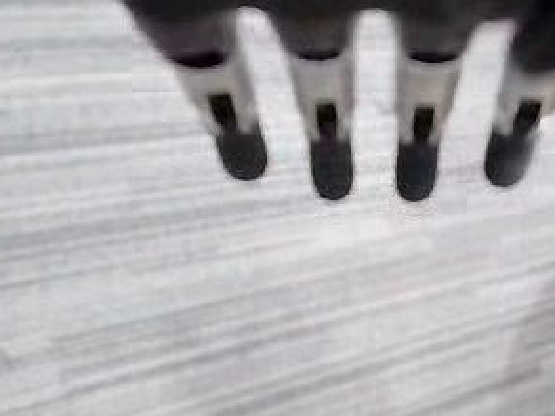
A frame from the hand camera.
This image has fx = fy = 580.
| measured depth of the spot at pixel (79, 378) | 47.9 centimetres |
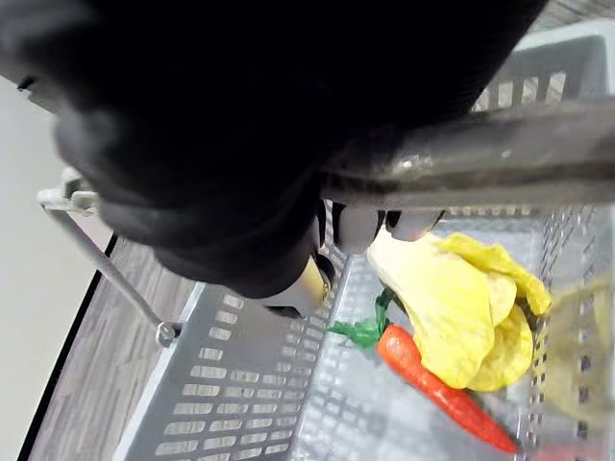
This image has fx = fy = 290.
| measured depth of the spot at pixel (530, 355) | 22.4 centimetres |
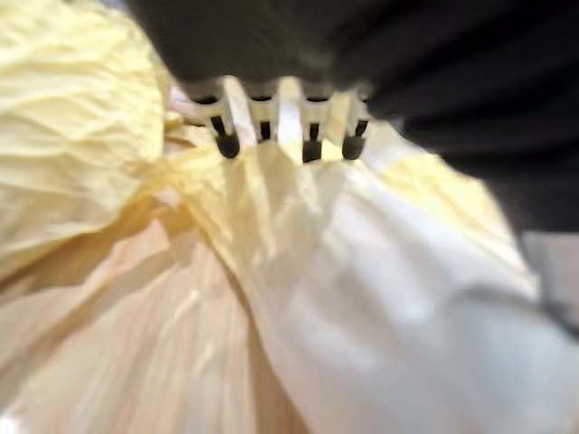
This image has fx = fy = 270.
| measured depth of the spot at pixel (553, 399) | 10.8 centimetres |
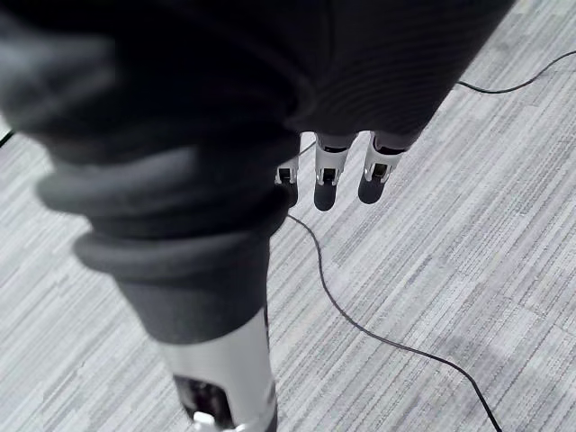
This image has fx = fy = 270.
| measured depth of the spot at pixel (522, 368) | 52.4 centimetres |
